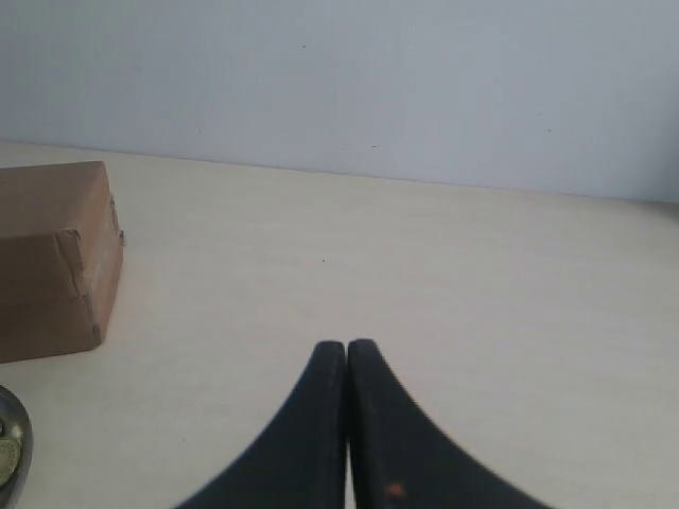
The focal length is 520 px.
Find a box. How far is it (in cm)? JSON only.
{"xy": [53, 260], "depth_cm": 35.5}
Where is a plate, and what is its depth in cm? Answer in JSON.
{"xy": [19, 455], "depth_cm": 29.5}
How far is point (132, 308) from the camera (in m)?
0.44
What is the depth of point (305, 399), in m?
0.09
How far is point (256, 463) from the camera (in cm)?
7.1
